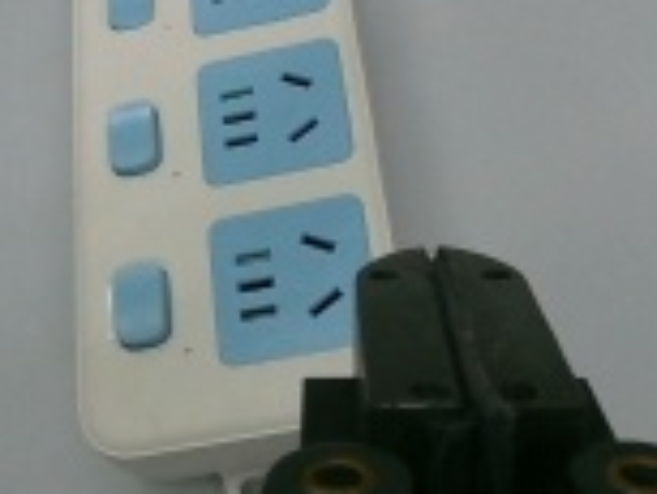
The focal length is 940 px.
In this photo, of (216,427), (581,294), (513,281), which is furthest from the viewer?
(581,294)

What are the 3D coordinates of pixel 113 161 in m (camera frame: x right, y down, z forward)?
(-0.049, -0.020, 0.216)

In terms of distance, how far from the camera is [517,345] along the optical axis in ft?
0.299

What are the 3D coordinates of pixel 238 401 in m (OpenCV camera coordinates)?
(-0.018, 0.031, 0.188)

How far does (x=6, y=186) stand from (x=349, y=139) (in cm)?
10.5

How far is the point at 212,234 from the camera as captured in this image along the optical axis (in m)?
0.204

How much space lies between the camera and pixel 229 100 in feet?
0.716

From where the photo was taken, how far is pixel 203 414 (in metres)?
0.189

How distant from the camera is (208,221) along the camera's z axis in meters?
0.206

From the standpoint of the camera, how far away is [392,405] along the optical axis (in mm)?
81

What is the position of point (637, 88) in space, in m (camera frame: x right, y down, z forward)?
(0.079, -0.041, 0.237)

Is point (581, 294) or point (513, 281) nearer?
point (513, 281)

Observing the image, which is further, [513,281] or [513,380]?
[513,281]

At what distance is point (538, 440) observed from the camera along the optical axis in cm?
7.9

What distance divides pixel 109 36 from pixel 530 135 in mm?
108

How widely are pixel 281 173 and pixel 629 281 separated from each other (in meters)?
0.085

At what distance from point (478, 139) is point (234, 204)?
0.069m

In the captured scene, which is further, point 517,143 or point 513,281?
point 517,143

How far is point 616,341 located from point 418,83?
8.6 cm

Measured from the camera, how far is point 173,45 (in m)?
0.228

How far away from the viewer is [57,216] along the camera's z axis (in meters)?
0.250

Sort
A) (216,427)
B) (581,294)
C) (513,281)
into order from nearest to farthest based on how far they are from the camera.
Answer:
1. (513,281)
2. (216,427)
3. (581,294)

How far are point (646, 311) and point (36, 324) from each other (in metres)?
0.150
